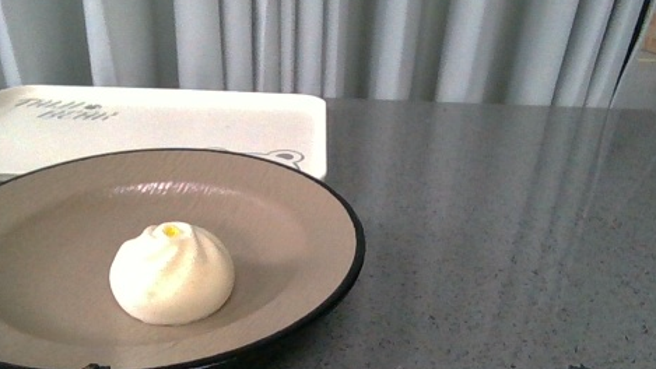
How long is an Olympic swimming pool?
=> An Olympic swimming pool is 50 metres long.
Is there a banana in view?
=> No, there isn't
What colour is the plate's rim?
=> The round plate's rim is black.
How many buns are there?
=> Just one
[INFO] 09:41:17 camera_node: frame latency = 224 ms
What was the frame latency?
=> The frame latency was 224 ms.
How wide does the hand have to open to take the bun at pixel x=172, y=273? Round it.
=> 0.06 m
